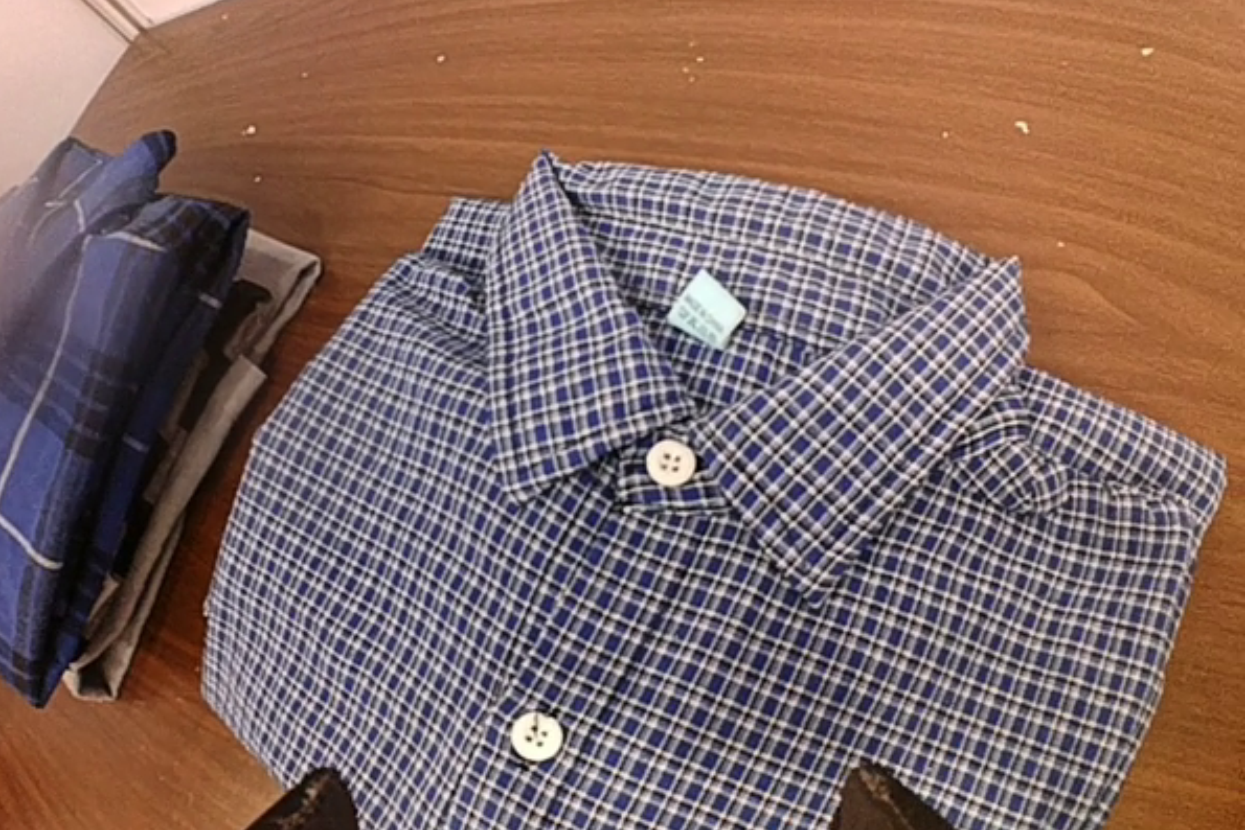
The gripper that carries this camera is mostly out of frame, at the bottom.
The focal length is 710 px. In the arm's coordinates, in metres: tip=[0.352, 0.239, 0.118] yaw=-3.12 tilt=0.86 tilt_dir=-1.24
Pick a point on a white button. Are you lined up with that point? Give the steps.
White button: at (536, 734)
Where the gripper would land if lowered vertically: (700, 773)
Offset right in the image ≈ -0.040 m
Offset up in the image ≈ 0.010 m
Image right, in the arm's axes = (cos(yaw), sin(yaw)) = (cos(-3.12), sin(-3.12)) = (-1.000, -0.022)
Image up, in the arm's axes = (-sin(yaw), cos(yaw)) = (0.022, -1.000)
Move = offset right · image right + offset up · image up = -0.040 · (-1.000, -0.022) + 0.010 · (0.022, -1.000) = (0.040, -0.009) m
Goal = tip + move = (0.352, 0.239) + (0.040, -0.009) = (0.392, 0.230) m
Length of the move = √(0.040² + (-0.009)²) = 0.041 m
Lined up (within 0.02 m)? 0.041 ≥ 0.02, so no
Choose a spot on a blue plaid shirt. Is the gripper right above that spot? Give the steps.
Blue plaid shirt: at (917, 567)
Where the gripper would land if lowered vertically: (700, 773)
Offset right in the image ≈ 0.056 m
Offset up in the image ≈ 0.046 m
Image right, in the arm's axes = (cos(yaw), sin(yaw)) = (cos(-3.12), sin(-3.12)) = (-1.000, -0.022)
Image up, in the arm's axes = (-sin(yaw), cos(yaw)) = (0.022, -1.000)
Move = offset right · image right + offset up · image up = 0.056 · (-1.000, -0.022) + 0.046 · (0.022, -1.000) = (-0.055, -0.047) m
Goal = tip + move = (0.352, 0.239) + (-0.055, -0.047) = (0.297, 0.192) m
Length of the move = √((-0.055)² + (-0.047)²) = 0.072 m
Lined up (within 0.02 m)? 0.072 ≥ 0.02, so no
